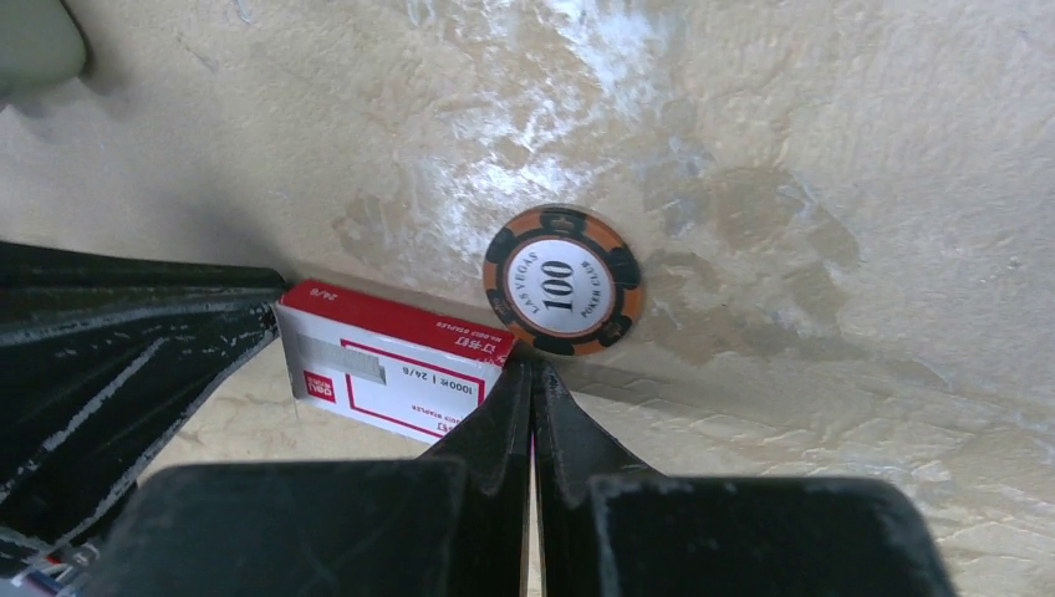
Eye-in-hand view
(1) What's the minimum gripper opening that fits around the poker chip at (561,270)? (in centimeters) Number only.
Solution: 4
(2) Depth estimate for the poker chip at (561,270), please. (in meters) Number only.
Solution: 0.13
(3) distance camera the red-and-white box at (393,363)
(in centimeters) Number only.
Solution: 15
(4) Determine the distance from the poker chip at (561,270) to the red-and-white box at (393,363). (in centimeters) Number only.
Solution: 5
